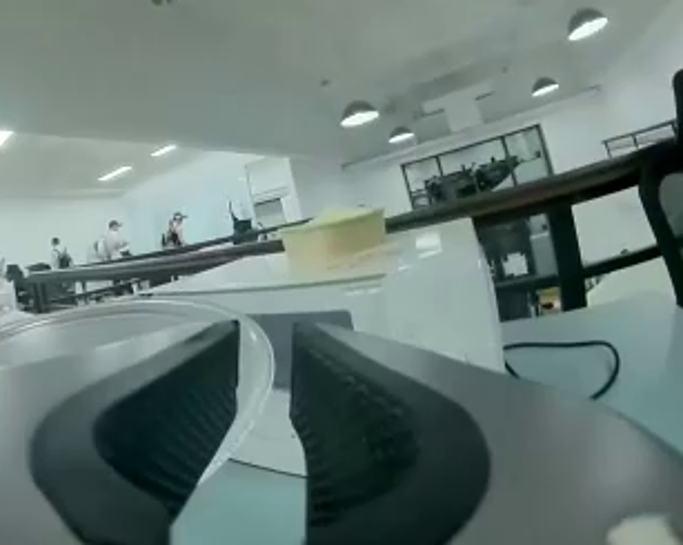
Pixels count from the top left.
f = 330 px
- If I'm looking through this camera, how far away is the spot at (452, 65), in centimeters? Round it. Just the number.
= 510
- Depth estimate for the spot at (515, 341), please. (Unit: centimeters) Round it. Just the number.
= 70
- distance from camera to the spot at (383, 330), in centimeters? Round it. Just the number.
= 32
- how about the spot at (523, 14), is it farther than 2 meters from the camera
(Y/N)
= Y.
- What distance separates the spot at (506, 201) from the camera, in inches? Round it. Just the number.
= 30
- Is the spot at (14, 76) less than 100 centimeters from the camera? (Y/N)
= N.
